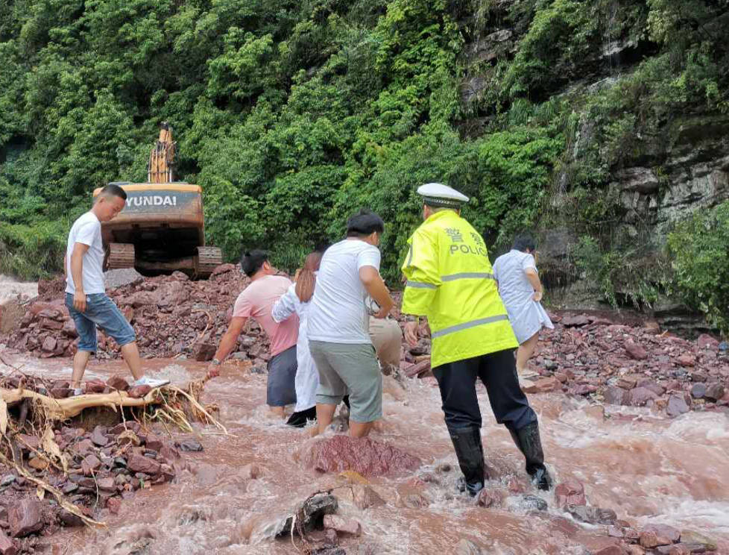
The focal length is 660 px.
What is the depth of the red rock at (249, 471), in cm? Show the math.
Opposite edges: (239, 471), (260, 471)
True size ≈ 12.3 cm
Size in pixels = 260 - 239 = 21 px
Depth = focal length × true size / size in pixels = 660 × 12.3 / 21 = 386.6 cm
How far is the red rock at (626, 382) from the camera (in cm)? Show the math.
Opposite edges: (617, 381), (637, 381)
True size ≈ 19.3 cm
Size in pixels = 637 - 617 = 20 px
Depth = focal length × true size / size in pixels = 660 × 19.3 / 20 = 636.9 cm
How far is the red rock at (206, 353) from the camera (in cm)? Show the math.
Opposite edges: (192, 350), (216, 350)
True size ≈ 29.6 cm
Size in pixels = 216 - 192 = 24 px
Depth = focal length × true size / size in pixels = 660 × 29.6 / 24 = 814.0 cm
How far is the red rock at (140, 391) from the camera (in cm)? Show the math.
Opposite edges: (127, 392), (150, 391)
True size ≈ 15.4 cm
Size in pixels = √((150 - 127)² + (392 - 391)²) = 23 px
Depth = focal length × true size / size in pixels = 660 × 15.4 / 23 = 441.9 cm
